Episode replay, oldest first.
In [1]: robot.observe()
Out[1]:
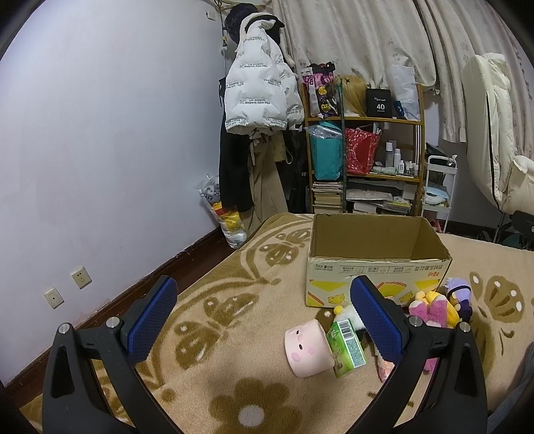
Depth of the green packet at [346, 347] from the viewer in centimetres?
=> 20.3
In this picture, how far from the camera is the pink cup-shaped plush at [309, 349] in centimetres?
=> 20.7
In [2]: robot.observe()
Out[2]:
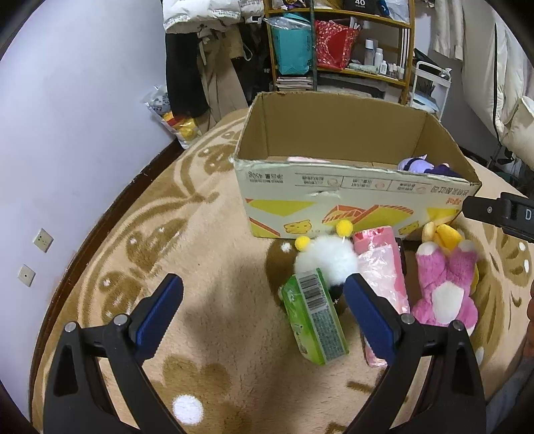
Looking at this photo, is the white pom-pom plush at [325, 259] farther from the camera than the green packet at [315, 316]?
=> yes
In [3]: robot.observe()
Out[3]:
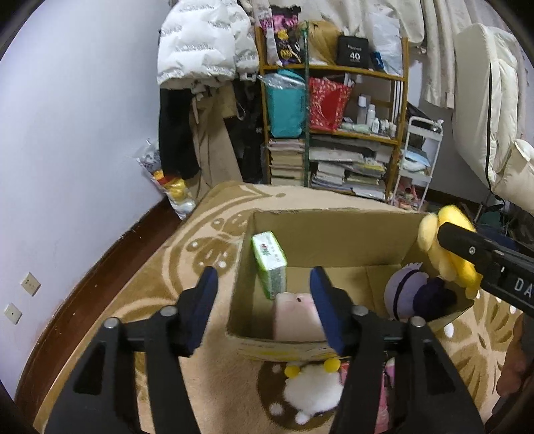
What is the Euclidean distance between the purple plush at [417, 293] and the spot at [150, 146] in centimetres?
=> 114.7
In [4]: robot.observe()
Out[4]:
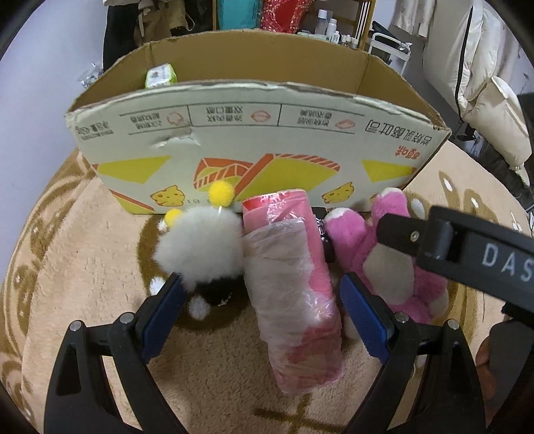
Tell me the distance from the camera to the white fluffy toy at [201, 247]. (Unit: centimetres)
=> 10.6
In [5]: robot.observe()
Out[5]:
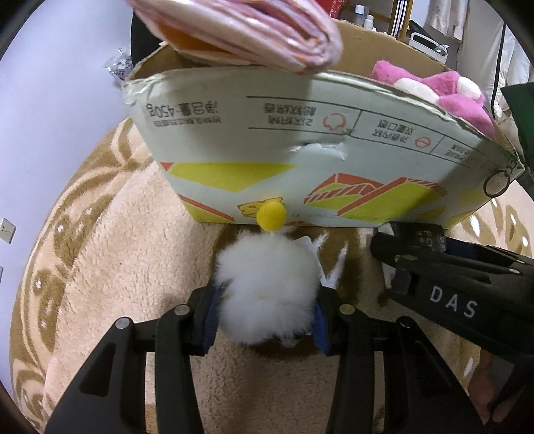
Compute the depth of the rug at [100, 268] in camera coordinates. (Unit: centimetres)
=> 12.1
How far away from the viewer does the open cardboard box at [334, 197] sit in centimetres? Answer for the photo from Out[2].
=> 15.9
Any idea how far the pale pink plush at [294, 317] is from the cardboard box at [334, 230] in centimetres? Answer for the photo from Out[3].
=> 11.9
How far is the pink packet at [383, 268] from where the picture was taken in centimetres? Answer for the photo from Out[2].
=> 16.0
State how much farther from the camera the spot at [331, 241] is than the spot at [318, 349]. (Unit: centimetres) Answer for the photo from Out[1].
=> 20.3
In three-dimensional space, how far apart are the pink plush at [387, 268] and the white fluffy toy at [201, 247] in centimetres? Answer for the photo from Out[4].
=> 11.1
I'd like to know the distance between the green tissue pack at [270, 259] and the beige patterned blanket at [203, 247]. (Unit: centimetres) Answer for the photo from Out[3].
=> 18.8
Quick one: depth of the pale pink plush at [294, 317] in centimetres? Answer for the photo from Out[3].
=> 16.7
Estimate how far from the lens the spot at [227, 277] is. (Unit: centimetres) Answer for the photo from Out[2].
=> 20.8
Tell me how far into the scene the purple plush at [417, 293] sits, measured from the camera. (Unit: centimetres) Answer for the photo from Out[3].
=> 17.3
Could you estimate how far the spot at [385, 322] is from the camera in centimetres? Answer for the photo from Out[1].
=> 6.4
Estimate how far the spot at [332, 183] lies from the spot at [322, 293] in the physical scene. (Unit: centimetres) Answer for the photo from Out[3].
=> 102.9
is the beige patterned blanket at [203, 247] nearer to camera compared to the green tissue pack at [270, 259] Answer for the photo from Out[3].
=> no
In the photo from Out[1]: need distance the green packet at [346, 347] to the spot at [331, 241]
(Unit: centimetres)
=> 23.6
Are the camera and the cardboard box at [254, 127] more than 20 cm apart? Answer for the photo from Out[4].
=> no
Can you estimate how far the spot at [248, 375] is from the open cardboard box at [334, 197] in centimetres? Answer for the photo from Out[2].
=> 17.4
